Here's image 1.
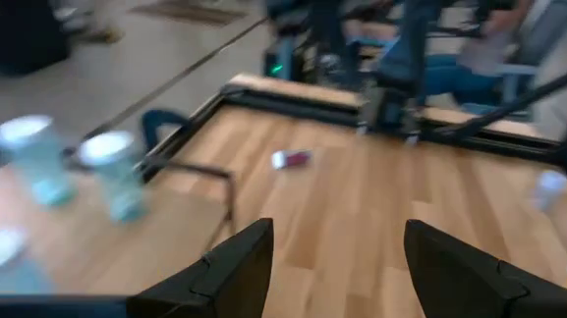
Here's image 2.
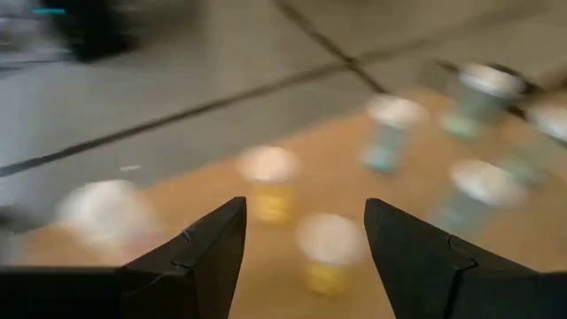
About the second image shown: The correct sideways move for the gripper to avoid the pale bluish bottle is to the left.
